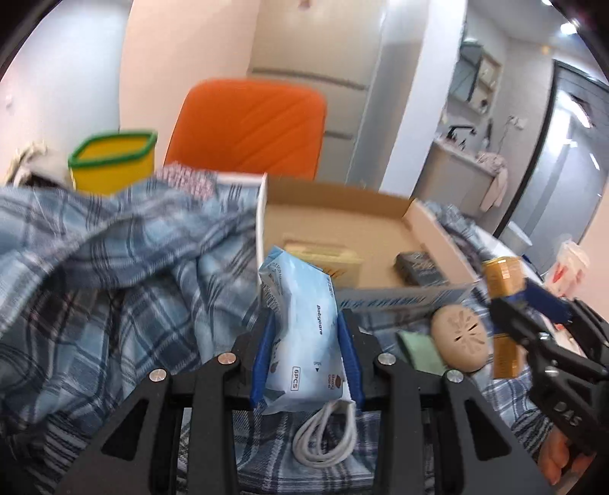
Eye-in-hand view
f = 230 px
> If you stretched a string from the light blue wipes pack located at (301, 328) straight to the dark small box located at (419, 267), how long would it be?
roughly 19.5 cm
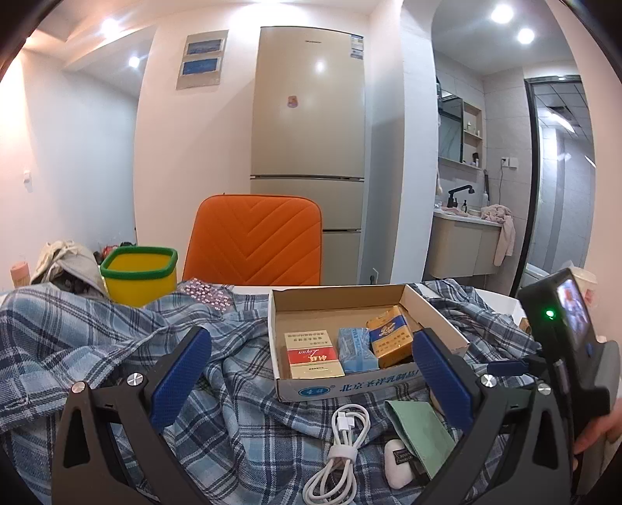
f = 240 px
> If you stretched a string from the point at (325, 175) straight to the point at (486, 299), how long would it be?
roughly 81.9 cm
